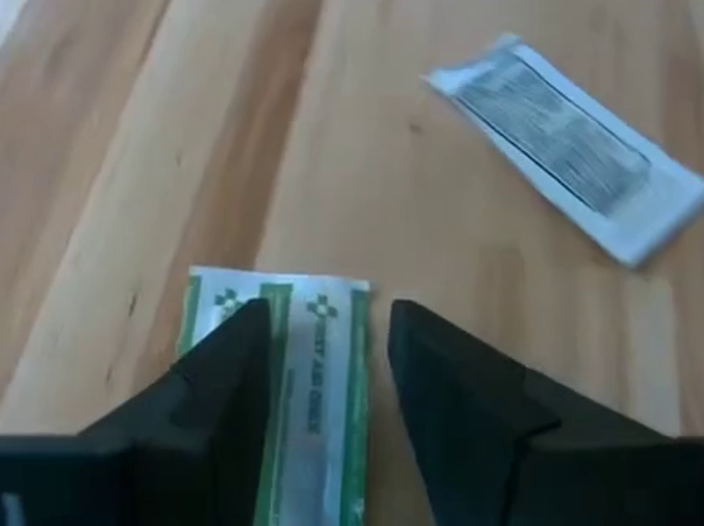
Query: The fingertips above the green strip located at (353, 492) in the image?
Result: Yes.
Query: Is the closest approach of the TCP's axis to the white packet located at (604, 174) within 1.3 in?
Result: No
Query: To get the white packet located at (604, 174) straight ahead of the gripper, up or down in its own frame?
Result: Move up.
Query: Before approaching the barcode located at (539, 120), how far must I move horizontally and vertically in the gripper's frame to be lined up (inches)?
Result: Move the gripper 1.8 in to the right and 1.6 in up.
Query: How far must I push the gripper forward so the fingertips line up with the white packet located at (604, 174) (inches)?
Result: Around 0.5 in to go.
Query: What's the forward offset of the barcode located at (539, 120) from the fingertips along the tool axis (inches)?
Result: About 0.9 in along the axis.
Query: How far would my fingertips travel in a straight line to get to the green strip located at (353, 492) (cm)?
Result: It measures 3.1 cm.
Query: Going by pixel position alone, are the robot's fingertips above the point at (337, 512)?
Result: Yes.
